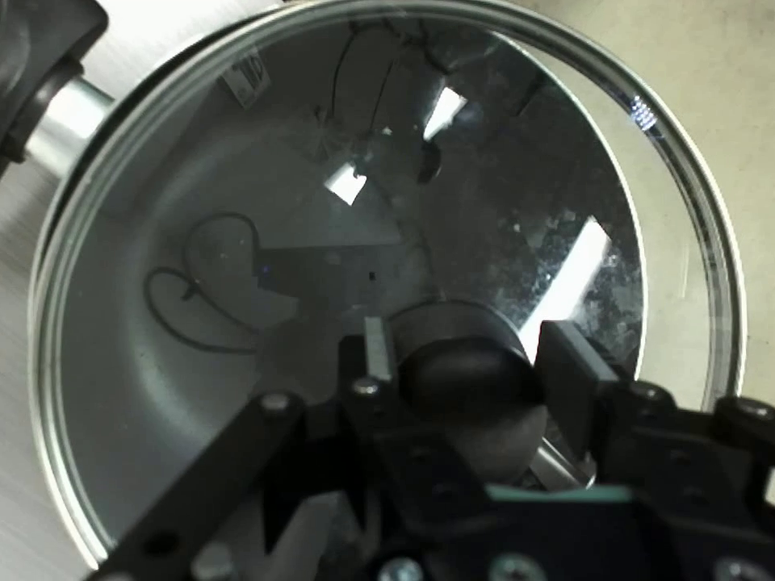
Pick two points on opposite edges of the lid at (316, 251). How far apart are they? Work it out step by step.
Physical size ≈ 23.1 cm
Endpoints: (33, 322), (699, 156)
Size in pixels = √((699 - 33)² + (322 - 156)²) = 686 px
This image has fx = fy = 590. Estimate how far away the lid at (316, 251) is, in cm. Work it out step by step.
Depth = focal length × physical size / size in pixels = 590 × 23.1 / 686 = 19.9 cm
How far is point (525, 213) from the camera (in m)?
0.215
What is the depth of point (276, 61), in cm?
19.7
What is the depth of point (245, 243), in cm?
20.4
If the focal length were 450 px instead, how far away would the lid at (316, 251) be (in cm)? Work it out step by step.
Depth = focal length × physical size / size in pixels = 450 × 23.1 / 686 = 15.2 cm
